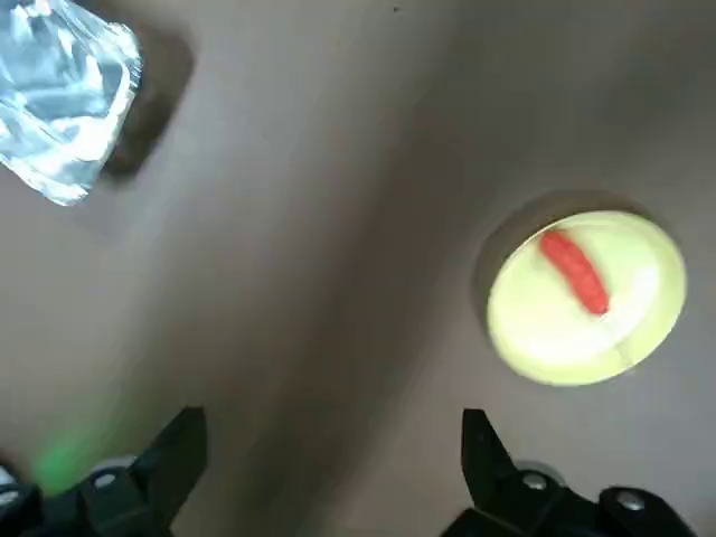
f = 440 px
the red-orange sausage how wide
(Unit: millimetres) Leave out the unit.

28

